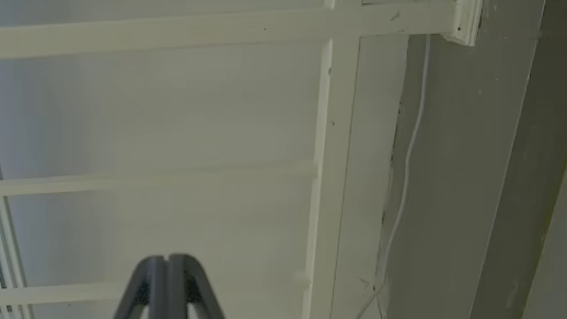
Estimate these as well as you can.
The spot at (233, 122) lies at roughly 34.1in from the camera.
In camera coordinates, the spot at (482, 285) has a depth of 31.8in.
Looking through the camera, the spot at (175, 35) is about 26.5in away.
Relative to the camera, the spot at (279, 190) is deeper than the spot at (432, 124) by 4.9in.
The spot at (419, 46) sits 31.6in from the camera.
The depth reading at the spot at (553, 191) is 27.3in.
